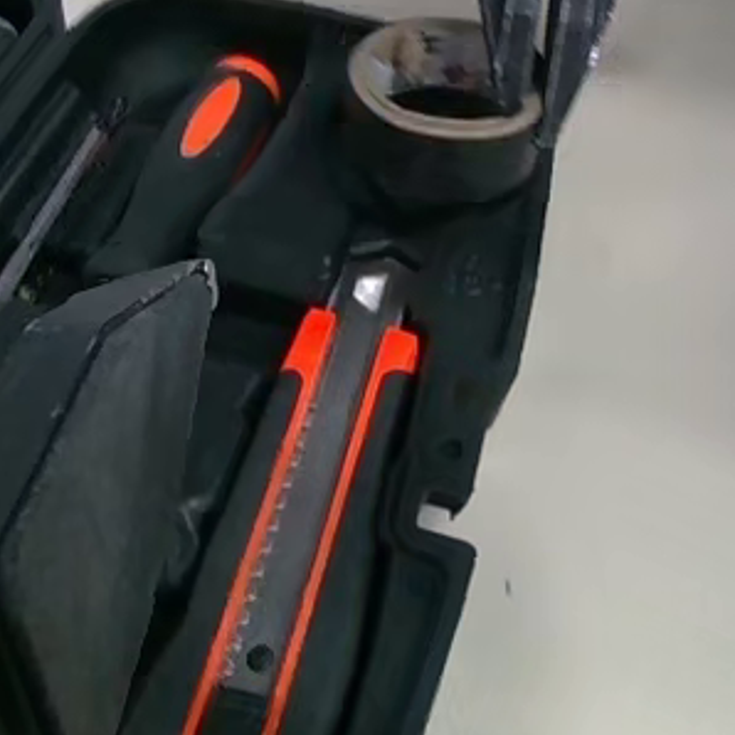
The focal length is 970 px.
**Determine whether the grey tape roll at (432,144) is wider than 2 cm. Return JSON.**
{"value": true}

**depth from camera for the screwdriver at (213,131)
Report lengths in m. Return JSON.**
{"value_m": 0.251}

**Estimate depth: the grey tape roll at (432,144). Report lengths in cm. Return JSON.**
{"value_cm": 22.8}

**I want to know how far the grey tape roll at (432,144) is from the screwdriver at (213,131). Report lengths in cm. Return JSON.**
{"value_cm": 6.2}

